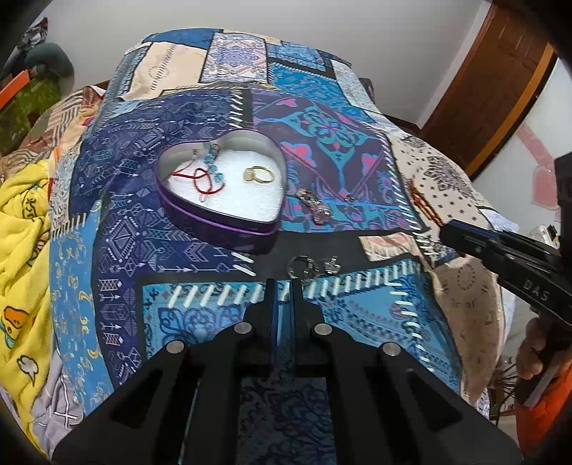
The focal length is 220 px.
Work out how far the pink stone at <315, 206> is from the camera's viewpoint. 19.7 cm
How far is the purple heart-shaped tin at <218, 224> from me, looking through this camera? 12.6 cm
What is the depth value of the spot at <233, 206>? 13.7 cm
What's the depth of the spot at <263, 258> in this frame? 15.1 cm
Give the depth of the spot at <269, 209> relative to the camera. 13.6 cm
